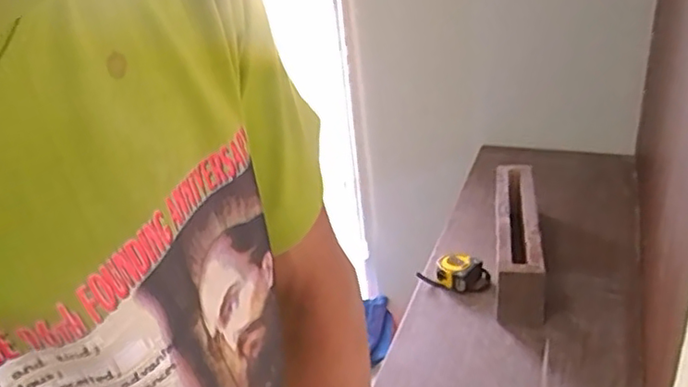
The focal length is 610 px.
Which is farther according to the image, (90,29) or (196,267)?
(196,267)

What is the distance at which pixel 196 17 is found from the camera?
0.827 ft

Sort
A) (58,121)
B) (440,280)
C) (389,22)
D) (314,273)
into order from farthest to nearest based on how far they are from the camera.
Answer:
1. (389,22)
2. (440,280)
3. (314,273)
4. (58,121)

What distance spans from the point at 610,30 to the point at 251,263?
1.277 metres

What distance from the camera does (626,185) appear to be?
1.291 metres

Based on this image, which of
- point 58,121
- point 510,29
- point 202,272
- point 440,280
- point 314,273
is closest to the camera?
point 58,121

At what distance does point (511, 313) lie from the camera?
3.153 feet

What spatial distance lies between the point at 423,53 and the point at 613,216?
3.427ft

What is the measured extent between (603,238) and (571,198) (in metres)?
0.183

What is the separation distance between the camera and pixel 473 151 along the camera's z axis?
1577 millimetres

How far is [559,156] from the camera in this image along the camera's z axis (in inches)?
57.62

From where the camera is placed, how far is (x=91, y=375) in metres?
0.224

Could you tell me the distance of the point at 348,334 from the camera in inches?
15.24

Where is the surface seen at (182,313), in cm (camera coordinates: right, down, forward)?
(-6.6, 4.9, 25.1)

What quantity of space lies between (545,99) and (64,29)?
1.459 m

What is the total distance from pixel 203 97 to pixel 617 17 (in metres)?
1.293

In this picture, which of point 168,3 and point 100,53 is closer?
point 100,53

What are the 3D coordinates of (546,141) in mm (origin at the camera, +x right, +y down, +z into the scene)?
(489, -126, 1478)

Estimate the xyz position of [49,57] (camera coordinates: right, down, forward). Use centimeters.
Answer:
(-9.2, -4.2, 19.2)

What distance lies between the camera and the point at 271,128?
1.055 feet

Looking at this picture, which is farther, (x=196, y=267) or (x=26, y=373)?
(x=196, y=267)

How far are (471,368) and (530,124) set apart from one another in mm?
823

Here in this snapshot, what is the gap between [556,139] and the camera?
1460 mm
